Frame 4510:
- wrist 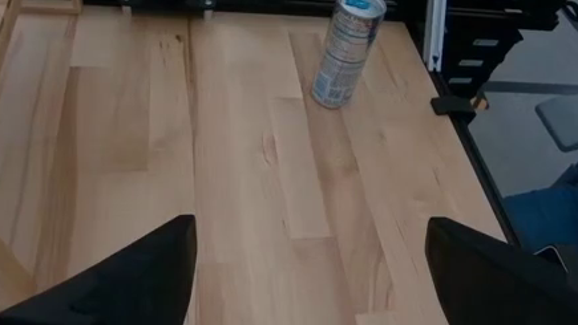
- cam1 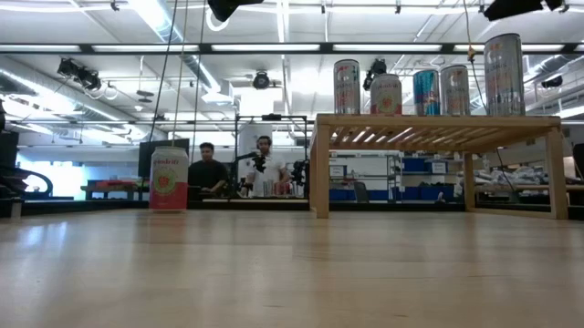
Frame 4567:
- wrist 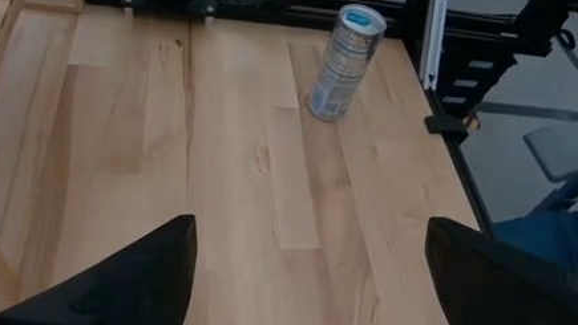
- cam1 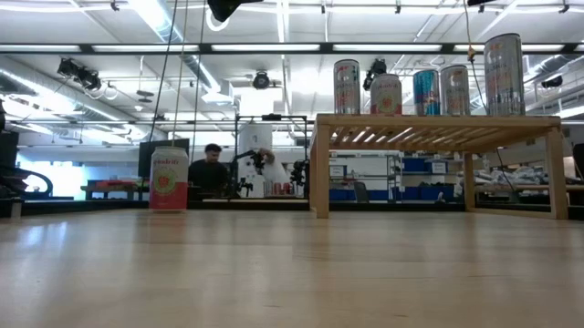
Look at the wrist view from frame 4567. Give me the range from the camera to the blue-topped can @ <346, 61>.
18.5 inches.
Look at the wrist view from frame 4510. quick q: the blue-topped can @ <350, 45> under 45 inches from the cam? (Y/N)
Y.
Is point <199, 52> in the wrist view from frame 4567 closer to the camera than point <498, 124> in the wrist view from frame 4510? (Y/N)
Y.
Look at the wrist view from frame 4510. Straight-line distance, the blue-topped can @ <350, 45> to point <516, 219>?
11.6 inches.
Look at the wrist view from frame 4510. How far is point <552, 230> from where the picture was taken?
21.0 inches.
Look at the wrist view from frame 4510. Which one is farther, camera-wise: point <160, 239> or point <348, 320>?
Point <348, 320>.
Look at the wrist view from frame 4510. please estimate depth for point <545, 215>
21.6 inches.
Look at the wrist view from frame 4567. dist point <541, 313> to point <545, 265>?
0.5 inches.
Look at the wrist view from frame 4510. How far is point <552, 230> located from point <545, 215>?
0.8 inches.
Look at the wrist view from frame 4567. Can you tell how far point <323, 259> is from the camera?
17.0 inches.
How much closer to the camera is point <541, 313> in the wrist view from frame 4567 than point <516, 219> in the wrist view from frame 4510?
18.0 inches.
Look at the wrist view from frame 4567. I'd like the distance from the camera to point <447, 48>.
28.0 inches.
